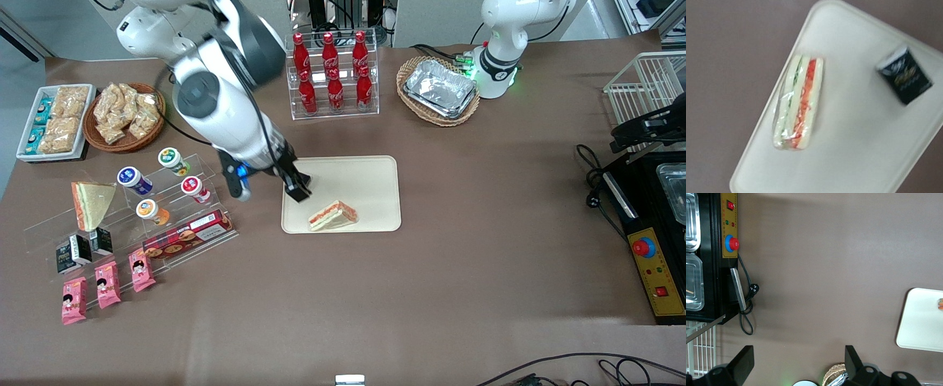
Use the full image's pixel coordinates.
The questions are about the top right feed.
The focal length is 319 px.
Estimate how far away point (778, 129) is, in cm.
42.8
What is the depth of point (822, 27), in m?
0.47
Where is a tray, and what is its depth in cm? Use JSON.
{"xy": [866, 163], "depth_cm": 54.0}
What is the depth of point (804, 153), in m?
0.54
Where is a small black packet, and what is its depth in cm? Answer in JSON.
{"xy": [905, 74], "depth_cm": 45.5}
